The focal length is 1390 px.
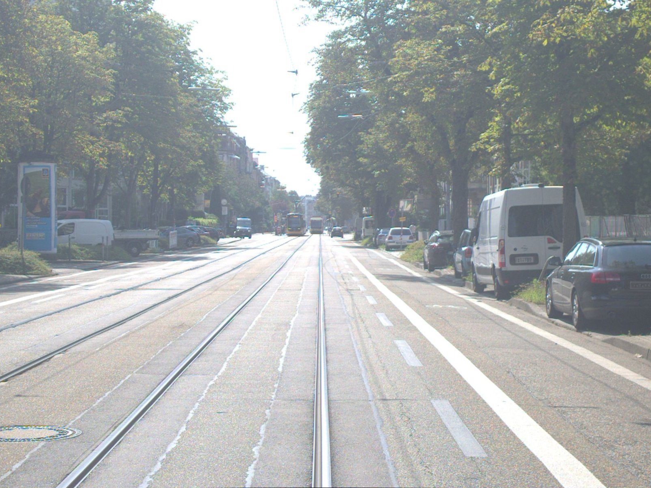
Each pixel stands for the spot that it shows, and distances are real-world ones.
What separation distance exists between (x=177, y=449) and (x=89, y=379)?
4.19 meters

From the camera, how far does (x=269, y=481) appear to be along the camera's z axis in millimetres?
8311

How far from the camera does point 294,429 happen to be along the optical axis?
10.3m

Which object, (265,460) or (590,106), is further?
(590,106)

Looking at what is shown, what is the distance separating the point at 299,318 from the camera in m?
22.5

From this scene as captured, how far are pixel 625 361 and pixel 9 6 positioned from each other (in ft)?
85.3

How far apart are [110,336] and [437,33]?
27803 mm

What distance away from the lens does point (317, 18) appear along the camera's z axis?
4915cm

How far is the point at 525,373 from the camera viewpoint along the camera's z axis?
1443 centimetres

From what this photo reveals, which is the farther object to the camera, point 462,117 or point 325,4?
point 325,4

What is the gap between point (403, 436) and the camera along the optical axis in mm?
9918

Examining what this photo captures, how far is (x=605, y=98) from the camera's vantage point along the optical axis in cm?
2799

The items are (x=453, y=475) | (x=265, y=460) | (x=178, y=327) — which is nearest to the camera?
(x=453, y=475)

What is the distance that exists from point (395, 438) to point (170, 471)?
72.7 inches

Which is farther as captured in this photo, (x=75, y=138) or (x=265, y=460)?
(x=75, y=138)

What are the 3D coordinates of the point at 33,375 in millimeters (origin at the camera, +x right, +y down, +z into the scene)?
(-2921, 1302, 13932)

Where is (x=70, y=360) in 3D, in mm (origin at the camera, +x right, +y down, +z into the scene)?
(-2785, 1260, 15200)

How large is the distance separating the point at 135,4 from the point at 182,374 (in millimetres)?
59739

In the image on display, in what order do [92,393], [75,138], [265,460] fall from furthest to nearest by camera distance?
[75,138], [92,393], [265,460]

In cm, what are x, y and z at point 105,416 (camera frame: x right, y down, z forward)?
(-172, 134, 1089)

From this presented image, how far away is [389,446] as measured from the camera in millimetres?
9473

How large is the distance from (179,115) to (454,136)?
26.7 metres

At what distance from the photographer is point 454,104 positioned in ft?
141
